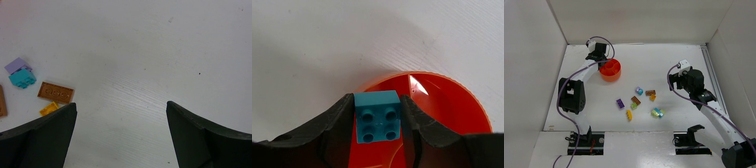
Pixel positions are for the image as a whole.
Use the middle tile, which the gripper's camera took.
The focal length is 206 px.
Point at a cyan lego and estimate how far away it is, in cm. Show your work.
Position in the image: (377, 117)
Edge pixels: (377, 91), (380, 141)
Span in the image = sqrt((380 - 377)^2 + (141 - 91)^2) = 50 px
Physical span: about 3.5 cm
Depth = focal length * physical span / span in the image = 206 * 3.5 / 50 = 14.4 cm
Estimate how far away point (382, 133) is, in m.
0.142
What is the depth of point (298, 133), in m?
0.079
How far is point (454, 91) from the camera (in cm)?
20.8
